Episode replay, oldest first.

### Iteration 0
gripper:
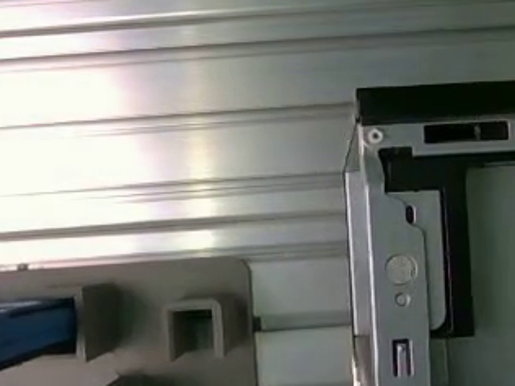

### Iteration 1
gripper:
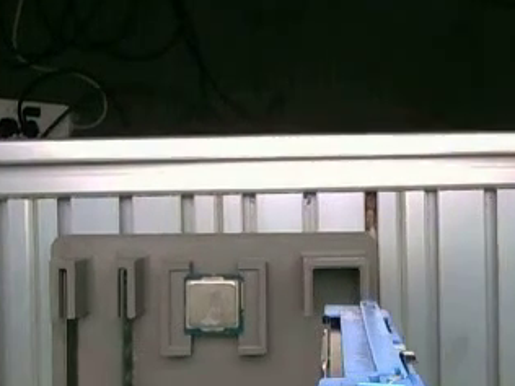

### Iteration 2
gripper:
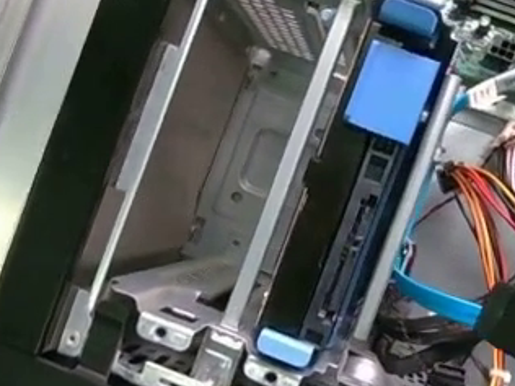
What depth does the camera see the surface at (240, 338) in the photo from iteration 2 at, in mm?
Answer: 200 millimeters.
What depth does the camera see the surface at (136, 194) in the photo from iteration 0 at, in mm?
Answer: 383 millimeters.
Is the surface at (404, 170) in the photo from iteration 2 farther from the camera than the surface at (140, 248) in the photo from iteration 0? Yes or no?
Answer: No.
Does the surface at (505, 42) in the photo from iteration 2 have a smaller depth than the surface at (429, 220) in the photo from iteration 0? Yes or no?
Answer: No.
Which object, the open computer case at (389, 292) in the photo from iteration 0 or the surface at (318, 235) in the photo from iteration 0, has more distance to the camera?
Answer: The surface at (318, 235) in the photo from iteration 0.
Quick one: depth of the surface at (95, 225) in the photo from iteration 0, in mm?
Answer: 384 millimeters.
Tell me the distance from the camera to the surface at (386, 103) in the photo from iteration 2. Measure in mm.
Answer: 191 millimeters.
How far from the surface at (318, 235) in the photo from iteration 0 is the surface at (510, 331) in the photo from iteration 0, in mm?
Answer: 175 millimeters.
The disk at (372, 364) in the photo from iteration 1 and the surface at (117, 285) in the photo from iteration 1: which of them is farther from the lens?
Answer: The surface at (117, 285) in the photo from iteration 1.
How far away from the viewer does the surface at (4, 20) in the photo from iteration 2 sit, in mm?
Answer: 394 millimeters.
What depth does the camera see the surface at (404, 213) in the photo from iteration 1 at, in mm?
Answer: 419 millimeters.
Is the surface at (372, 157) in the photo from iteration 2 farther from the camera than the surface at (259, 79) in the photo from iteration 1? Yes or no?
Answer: No.
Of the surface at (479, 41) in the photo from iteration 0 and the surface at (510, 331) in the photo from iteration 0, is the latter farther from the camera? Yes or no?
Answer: No.
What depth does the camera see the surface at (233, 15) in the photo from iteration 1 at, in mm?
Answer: 1262 millimeters.
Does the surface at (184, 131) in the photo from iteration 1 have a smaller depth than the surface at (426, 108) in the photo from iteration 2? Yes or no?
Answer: No.
